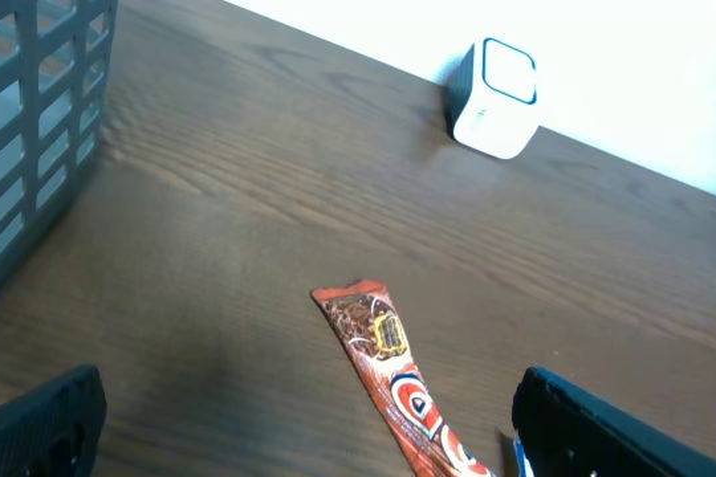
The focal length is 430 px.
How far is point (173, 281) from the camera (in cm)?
25.6
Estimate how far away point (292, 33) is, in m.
0.53
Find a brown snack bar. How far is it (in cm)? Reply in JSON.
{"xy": [358, 306], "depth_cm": 26.8}
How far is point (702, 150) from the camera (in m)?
0.64
